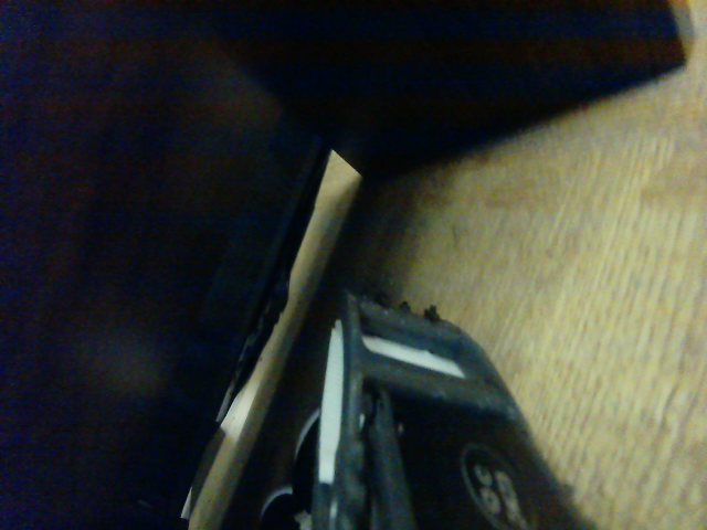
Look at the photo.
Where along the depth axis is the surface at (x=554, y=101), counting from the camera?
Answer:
around 118 mm
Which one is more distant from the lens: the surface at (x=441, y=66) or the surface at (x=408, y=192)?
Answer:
the surface at (x=408, y=192)
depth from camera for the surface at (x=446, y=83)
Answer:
around 140 mm
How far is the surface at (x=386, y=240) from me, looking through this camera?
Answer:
around 208 mm
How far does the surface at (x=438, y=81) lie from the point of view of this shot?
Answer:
around 143 mm
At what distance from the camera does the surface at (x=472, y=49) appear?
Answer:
around 118 mm
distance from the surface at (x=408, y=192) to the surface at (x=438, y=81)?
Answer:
around 78 mm
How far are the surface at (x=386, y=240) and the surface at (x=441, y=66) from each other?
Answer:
around 106 mm
